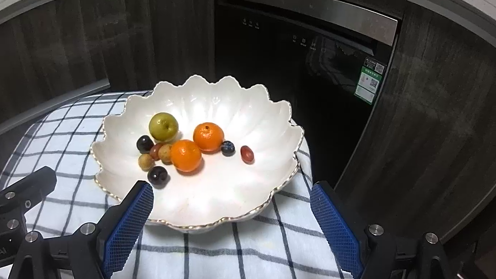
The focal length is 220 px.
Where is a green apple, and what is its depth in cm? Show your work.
Pixel: (163, 127)
Opposite edges: (153, 137), (173, 116)
Size in pixels = sqrt((173 - 153)^2 + (137 - 116)^2) = 29 px
Actual size: about 4.5 cm
Depth = focal length * actual size / size in pixels = 220 * 4.5 / 29 = 34.1 cm
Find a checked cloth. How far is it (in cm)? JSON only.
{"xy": [265, 277], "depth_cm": 19.0}
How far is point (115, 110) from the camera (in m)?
0.431
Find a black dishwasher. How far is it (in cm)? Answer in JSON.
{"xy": [328, 68], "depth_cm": 44.4}
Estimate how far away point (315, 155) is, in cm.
57.1
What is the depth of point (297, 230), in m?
0.233
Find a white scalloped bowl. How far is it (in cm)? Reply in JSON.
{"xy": [229, 189], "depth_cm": 28.3}
